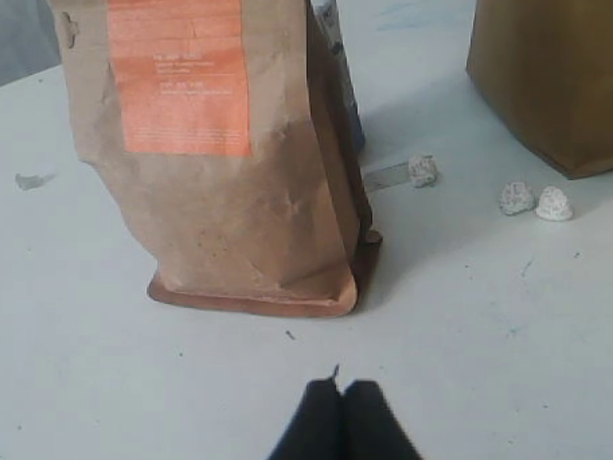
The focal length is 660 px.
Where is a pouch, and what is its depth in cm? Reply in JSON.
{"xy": [217, 135], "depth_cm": 27.3}
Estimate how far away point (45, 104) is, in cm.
60.0
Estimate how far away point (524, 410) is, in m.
0.267
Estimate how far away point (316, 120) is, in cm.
26.8
